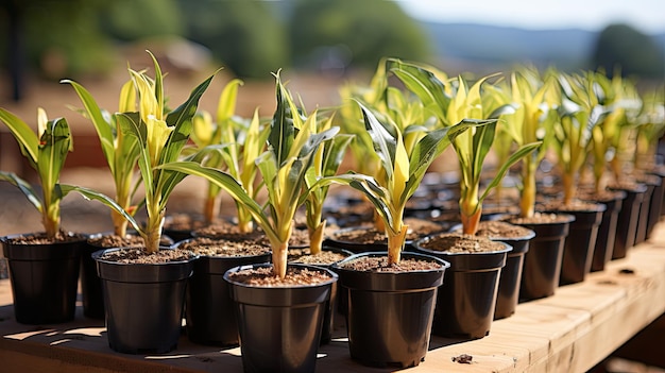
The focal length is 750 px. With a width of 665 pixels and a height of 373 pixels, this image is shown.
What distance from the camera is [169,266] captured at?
1.64 meters

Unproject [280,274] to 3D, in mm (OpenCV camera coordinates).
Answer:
(-104, 178, 1516)

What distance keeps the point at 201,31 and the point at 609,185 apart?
5827cm

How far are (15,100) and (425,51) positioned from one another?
4781cm

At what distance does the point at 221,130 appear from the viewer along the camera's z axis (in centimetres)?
234

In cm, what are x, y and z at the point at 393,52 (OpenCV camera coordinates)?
(514, -1126, 6309)

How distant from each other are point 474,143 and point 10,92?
23.3 m

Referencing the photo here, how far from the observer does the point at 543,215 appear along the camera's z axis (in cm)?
249

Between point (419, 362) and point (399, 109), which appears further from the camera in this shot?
point (399, 109)

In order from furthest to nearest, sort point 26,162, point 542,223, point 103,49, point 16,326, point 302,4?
1. point 302,4
2. point 103,49
3. point 26,162
4. point 542,223
5. point 16,326

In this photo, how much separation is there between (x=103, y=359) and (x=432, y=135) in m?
0.87

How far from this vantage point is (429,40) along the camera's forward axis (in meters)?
67.3

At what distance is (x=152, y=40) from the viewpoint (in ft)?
164

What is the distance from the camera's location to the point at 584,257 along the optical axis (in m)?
2.60

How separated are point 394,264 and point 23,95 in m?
20.6

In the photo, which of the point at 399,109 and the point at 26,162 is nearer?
the point at 399,109

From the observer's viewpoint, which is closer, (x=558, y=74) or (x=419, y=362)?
(x=419, y=362)

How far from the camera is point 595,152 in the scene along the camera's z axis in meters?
2.93

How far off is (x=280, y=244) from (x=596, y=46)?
72.5m

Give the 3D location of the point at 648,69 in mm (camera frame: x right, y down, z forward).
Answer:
(31435, -11623, 74625)

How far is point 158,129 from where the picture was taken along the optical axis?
1.73 meters

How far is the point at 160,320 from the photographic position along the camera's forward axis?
1653 mm

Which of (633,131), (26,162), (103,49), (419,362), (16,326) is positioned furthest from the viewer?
(103,49)
